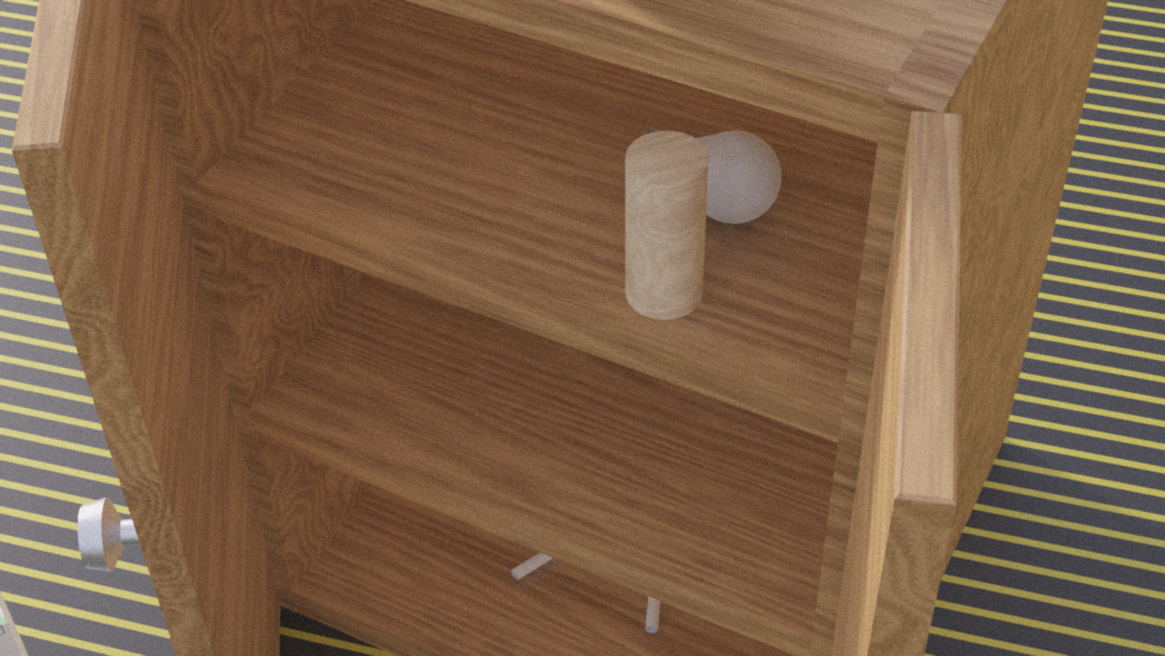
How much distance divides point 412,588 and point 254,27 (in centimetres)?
31.8

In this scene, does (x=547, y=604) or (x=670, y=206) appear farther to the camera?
(x=547, y=604)

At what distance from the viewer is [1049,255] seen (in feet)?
3.514

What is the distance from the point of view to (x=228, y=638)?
2.378 feet

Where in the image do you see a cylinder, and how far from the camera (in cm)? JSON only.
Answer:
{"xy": [665, 223], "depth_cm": 60.4}

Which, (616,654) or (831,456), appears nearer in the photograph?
(831,456)

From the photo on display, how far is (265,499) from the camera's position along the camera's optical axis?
839 mm

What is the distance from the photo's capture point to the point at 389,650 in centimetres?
88.4

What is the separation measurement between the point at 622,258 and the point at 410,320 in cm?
19.5

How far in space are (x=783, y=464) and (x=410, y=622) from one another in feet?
0.723

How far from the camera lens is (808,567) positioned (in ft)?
2.391

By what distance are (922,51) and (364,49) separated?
0.983 ft

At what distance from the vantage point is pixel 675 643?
865 millimetres

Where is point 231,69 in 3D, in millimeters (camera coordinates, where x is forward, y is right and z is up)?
(690, -135, 100)

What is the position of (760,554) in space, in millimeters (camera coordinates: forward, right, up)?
(734, 73, -93)

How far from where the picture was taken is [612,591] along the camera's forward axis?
0.887 meters

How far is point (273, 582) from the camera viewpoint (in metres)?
0.882
